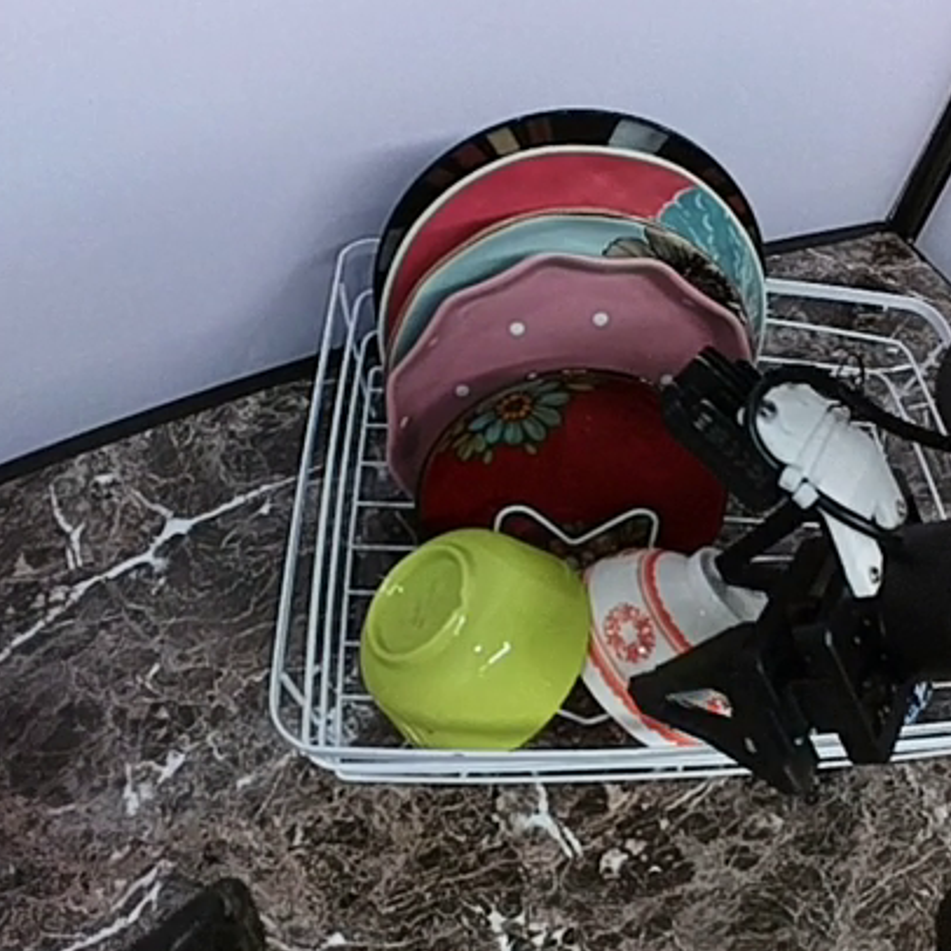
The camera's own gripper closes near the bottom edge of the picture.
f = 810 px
Question: I need to center on the lime bowl at (474,635). Shift left or right? Use a full sentence.
Answer: In the photo, the lime bowl at (474,635) is found to the left of the gripper.

Question: How far ahead of the fingertips is the red-and-white patterned bowl at (647,621), measured along the gripper's pointing direction? Use a full sentence.
Answer: The forward distance from the fingertips along the tool axis to the red-and-white patterned bowl at (647,621) is 22.9 cm.

Question: Is the red-and-white patterned bowl at (647,621) sitting left or right of the fingertips? Use a full sentence.
Answer: The side of the gripper that the red-and-white patterned bowl at (647,621) is on is the right.

